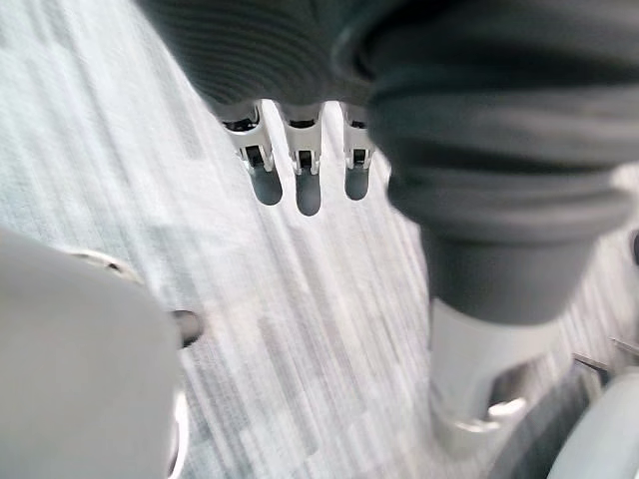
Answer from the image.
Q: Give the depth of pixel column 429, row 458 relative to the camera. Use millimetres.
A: That's 757 mm.
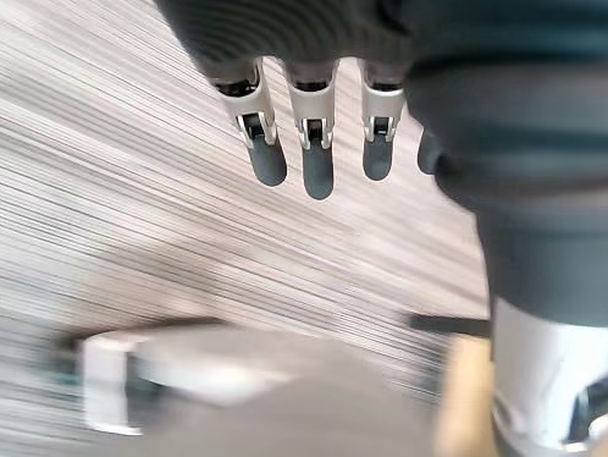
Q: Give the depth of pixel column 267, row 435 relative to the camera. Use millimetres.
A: That's 164 mm.
